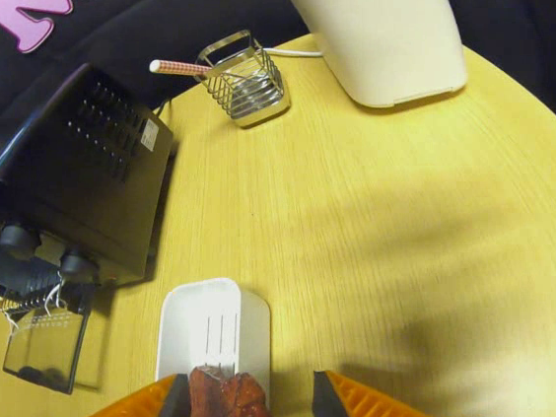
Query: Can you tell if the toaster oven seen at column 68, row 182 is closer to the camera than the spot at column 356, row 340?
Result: No.
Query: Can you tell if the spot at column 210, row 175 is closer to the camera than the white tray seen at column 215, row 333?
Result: No.
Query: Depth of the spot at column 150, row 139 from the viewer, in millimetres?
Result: Around 383 mm.
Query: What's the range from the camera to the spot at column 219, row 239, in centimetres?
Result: Around 30.0 cm.
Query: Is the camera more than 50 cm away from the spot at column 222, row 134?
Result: No.
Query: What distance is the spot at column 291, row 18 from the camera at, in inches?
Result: Around 22.1 in.
